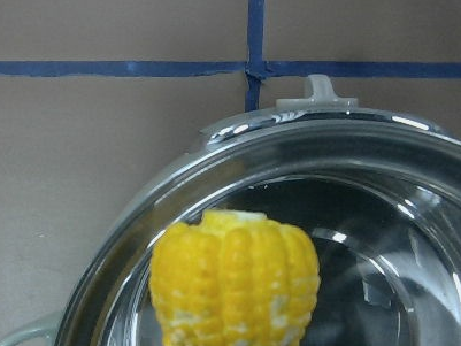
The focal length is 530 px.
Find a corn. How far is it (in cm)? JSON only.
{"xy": [232, 275], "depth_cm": 13.8}
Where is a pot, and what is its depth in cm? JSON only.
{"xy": [435, 239], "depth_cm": 27.4}
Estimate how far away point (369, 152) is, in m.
0.213
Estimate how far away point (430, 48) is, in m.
0.335
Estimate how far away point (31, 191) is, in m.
0.343
